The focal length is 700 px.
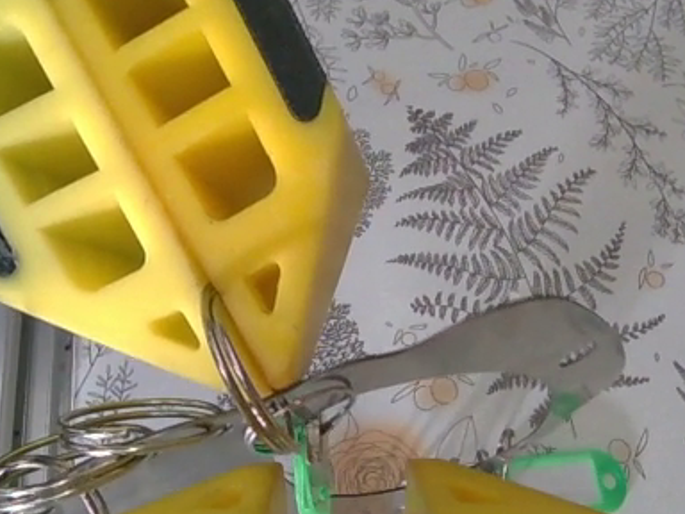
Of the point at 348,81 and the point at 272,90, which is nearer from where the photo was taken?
the point at 272,90

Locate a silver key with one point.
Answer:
(477, 356)

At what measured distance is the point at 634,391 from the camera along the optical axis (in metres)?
0.266

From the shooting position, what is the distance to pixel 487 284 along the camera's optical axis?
0.289 meters

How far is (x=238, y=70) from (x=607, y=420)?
8.92 inches

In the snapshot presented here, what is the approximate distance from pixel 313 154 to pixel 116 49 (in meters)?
0.027

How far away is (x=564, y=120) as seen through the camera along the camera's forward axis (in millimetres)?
325

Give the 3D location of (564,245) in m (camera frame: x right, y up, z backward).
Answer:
(0.094, 0.005, -0.296)

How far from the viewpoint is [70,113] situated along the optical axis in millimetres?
83

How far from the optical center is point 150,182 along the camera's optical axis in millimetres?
85

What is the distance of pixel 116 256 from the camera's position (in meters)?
0.097

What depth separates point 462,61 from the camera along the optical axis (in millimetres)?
344

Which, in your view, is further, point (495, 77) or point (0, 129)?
point (495, 77)

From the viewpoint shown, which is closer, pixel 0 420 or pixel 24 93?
pixel 24 93

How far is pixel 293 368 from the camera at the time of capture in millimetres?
93

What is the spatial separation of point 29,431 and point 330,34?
23.3cm

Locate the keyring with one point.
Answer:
(231, 356)

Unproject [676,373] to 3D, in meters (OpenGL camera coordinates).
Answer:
(0.128, -0.045, -0.268)
